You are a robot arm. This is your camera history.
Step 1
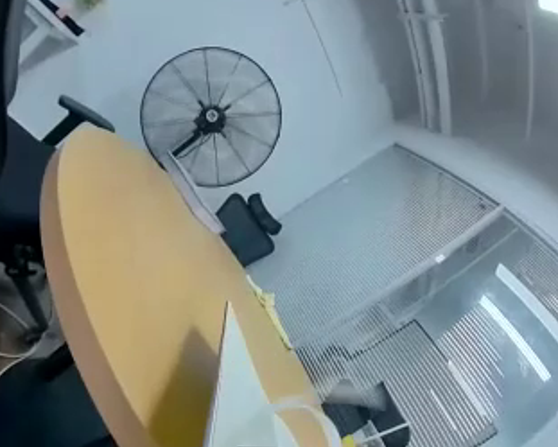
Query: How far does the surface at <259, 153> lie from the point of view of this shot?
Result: Estimated at 1.66 meters.
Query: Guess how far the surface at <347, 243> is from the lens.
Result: It's roughly 1.95 meters from the lens.
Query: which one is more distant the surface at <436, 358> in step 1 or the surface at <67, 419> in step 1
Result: I think the surface at <436, 358> in step 1.
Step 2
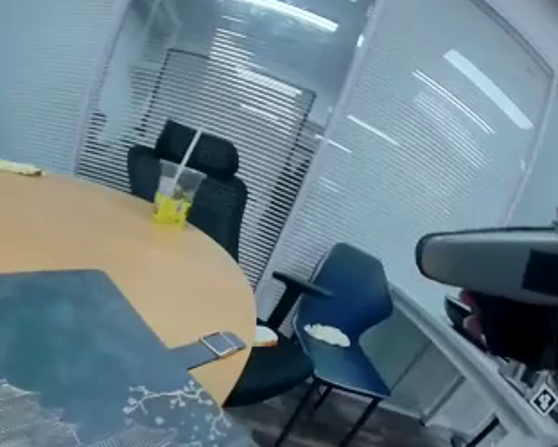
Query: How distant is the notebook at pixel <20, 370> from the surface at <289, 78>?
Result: About 1.41 meters apart.
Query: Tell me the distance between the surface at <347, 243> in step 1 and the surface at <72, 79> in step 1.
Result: I'd say 2.12 meters.
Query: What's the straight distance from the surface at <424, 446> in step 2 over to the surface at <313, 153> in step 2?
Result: Somewhere around 1.79 meters.
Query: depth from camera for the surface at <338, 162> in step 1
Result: I'd estimate 2.55 meters.
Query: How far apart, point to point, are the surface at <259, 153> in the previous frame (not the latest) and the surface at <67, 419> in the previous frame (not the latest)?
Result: Somewhere around 1.59 meters.
